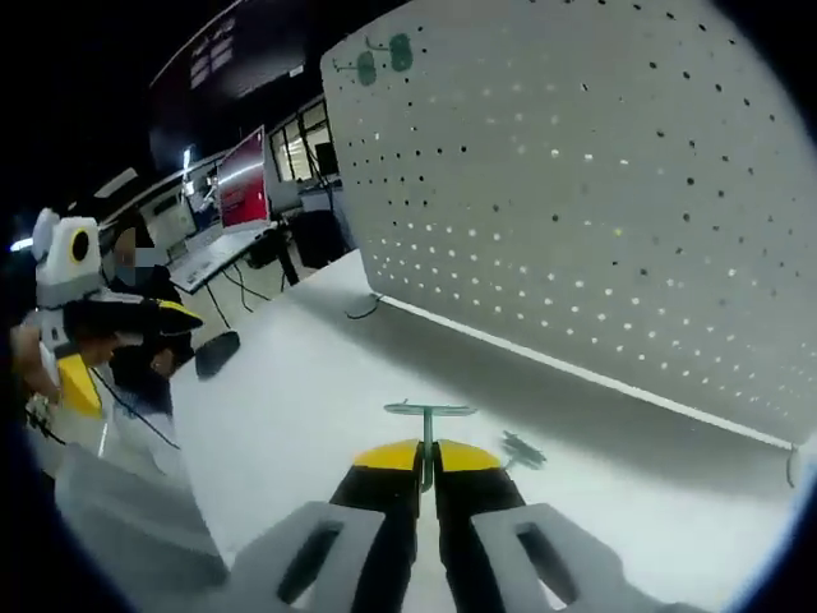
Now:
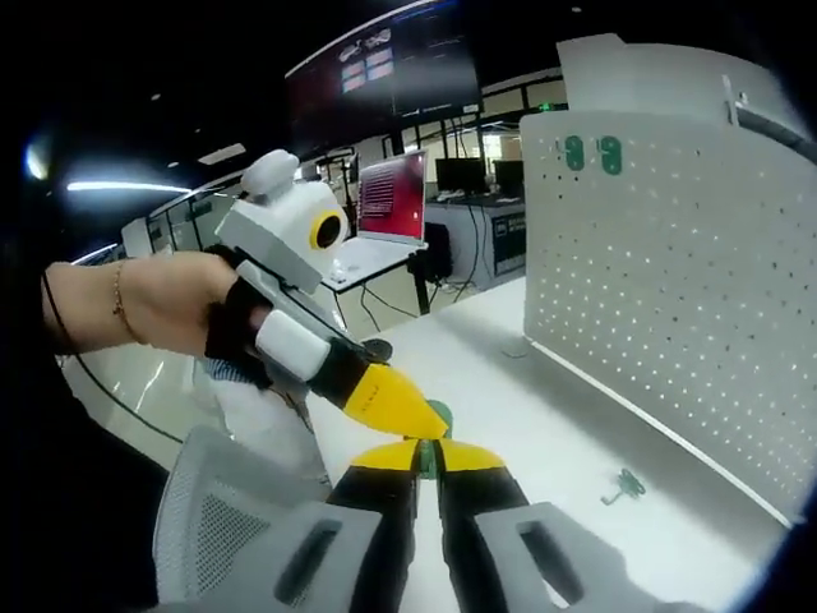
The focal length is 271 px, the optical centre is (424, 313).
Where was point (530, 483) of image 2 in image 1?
hidden
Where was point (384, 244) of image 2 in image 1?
[240, 234]
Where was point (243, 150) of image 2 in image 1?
[134, 174]
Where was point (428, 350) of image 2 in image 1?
[273, 330]
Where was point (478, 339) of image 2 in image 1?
[323, 306]
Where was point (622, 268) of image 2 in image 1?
[438, 171]
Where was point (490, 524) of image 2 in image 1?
on the gripper
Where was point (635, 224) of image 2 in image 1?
[439, 112]
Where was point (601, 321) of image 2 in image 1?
[436, 245]
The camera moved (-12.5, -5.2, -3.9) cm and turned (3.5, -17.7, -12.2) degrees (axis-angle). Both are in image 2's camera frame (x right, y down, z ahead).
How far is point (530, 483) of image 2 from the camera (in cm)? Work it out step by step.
Same point in image 1: hidden, so can't triangulate
Depth by eye ~ 23.8 cm
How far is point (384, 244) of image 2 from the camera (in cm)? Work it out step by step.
Same point in image 1: (240, 234)
Lens distortion: too large to triangulate
Depth by eye ~ 73.6 cm
